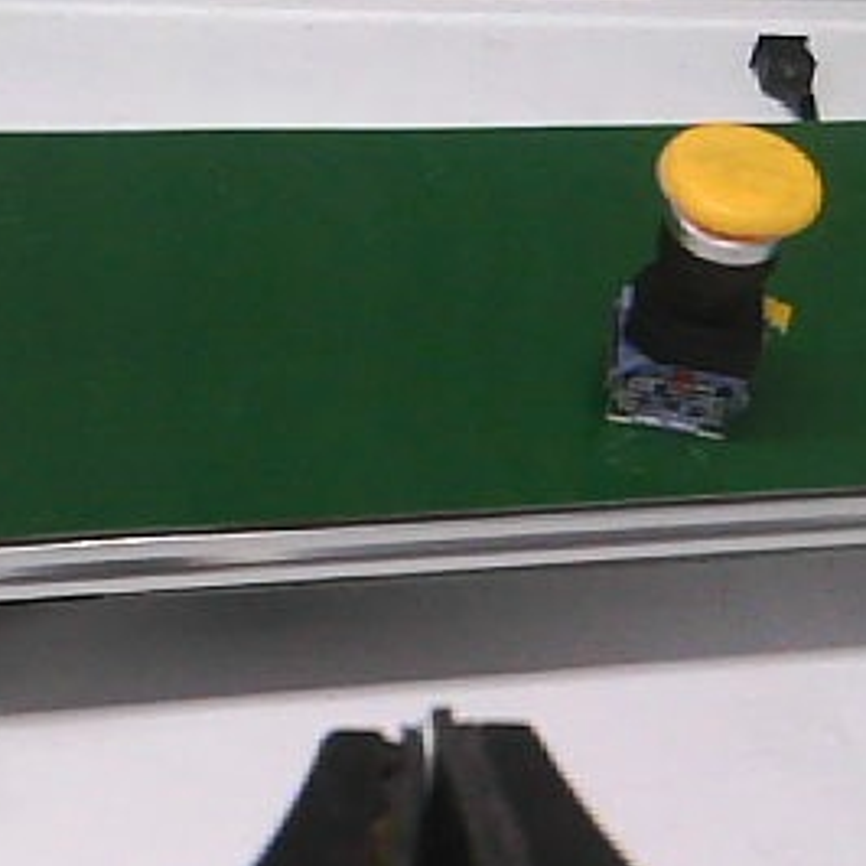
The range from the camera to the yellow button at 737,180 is 37.6 cm.
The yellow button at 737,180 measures 3.8 cm across.
